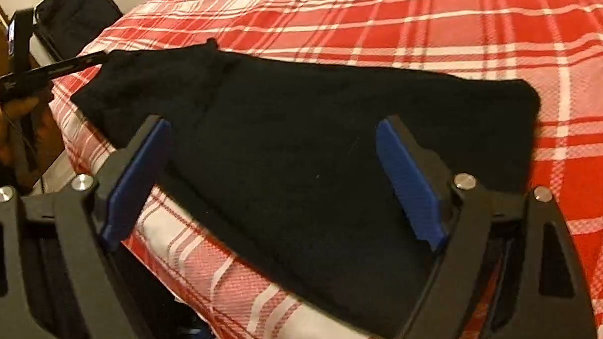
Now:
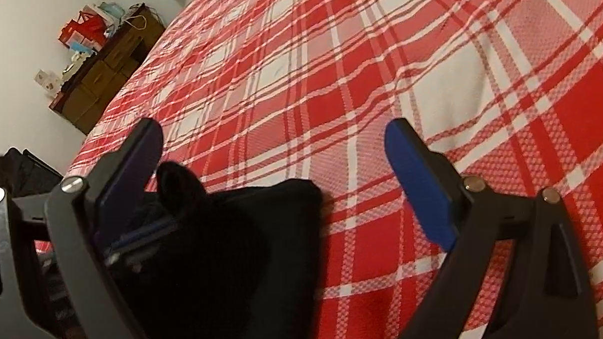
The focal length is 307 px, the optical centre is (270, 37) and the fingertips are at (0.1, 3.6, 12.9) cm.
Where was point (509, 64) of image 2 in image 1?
out of view
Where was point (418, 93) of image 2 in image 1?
out of view
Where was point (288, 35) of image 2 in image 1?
out of view
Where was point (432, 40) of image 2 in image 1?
out of view
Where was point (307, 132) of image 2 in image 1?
[510, 43]
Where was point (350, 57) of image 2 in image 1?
out of view
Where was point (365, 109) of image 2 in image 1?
[577, 46]
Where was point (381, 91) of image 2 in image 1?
[595, 37]
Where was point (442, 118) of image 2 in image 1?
out of view
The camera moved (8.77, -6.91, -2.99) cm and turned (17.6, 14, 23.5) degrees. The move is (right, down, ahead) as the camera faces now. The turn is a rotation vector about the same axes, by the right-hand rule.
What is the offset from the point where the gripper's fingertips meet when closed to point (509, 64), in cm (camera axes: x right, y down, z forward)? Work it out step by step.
Same point in image 1: out of view, so can't triangulate
Depth by eye ≈ 11.3 cm
Right of the camera ≈ 11.4 cm
Down from the camera ≈ 1.2 cm
From the fingertips = (right, down, depth) - fingertips = (11.4, 1.2, 11.3) - (0.1, 3.6, 12.9) = (11.3, -2.4, -1.6) cm
Between the fingers? no
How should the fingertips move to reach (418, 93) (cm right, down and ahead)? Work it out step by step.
Same point in image 1: out of view, so can't triangulate
Depth by eye ≈ 15.1 cm
Right of the camera ≈ 8.1 cm
Down from the camera ≈ 3.0 cm
From the fingertips = (right, down, depth) - fingertips = (8.1, 3.0, 15.1) - (0.1, 3.6, 12.9) = (8.0, -0.6, 2.2) cm
Between the fingers? no
